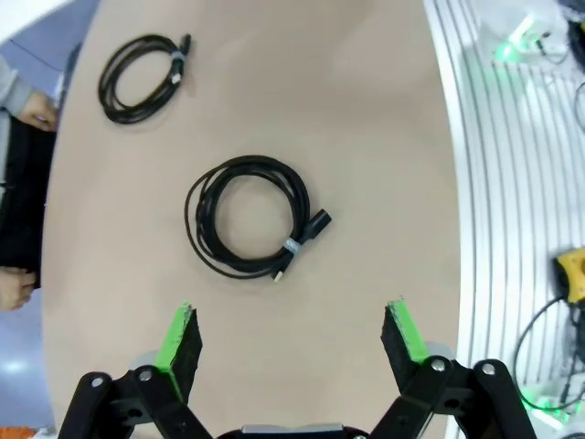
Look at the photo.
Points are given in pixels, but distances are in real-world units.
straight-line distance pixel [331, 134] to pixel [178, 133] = 8 inches
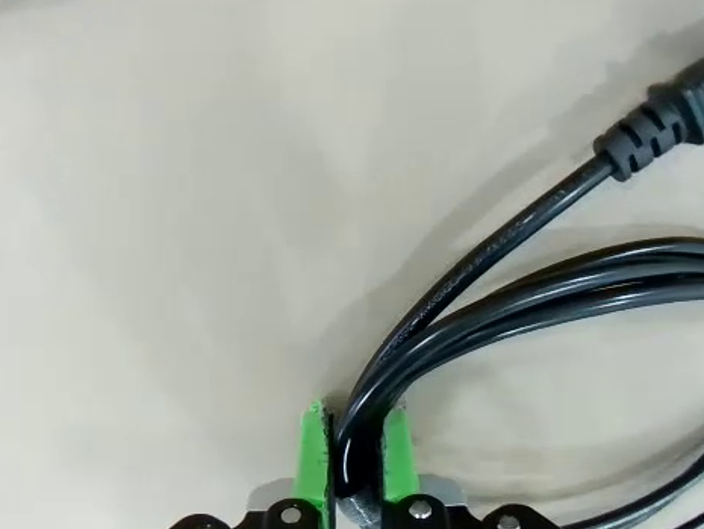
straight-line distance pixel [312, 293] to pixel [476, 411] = 2 inches
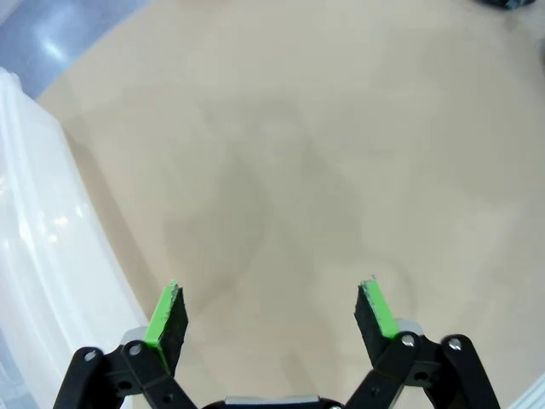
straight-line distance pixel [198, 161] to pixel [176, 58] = 5 inches
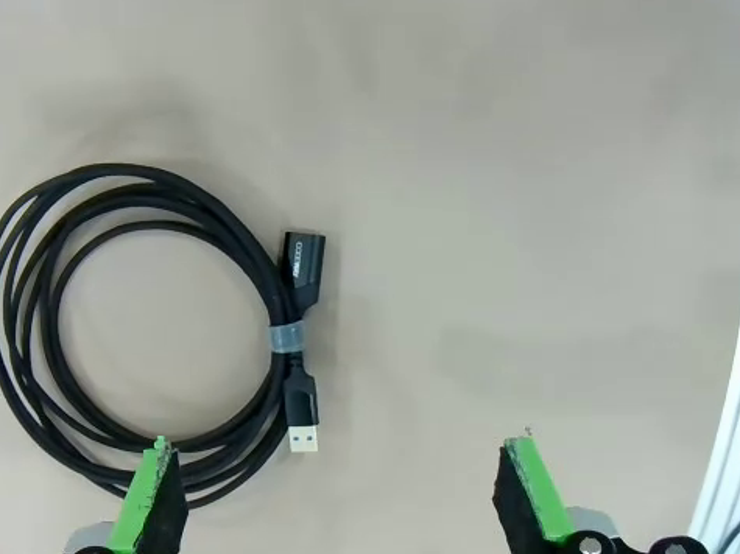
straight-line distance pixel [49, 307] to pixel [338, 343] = 6 inches
